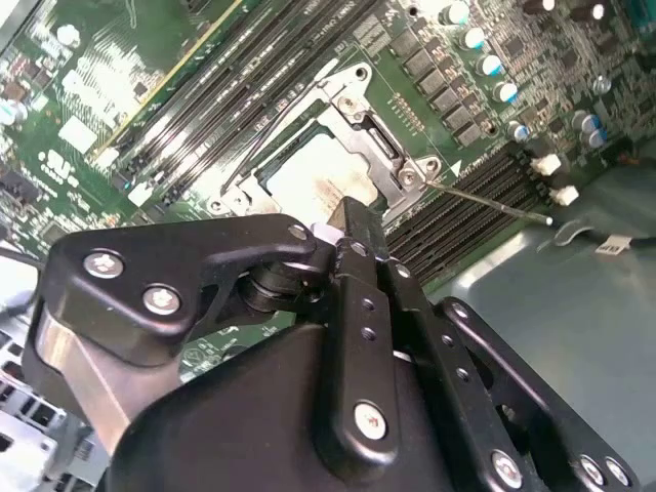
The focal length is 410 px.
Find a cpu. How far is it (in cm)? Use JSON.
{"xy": [305, 176], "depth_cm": 19.5}
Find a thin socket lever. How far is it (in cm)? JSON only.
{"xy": [491, 203], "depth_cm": 20.9}
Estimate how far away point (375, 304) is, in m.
0.095
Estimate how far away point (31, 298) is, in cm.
23.8
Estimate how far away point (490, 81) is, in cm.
18.6
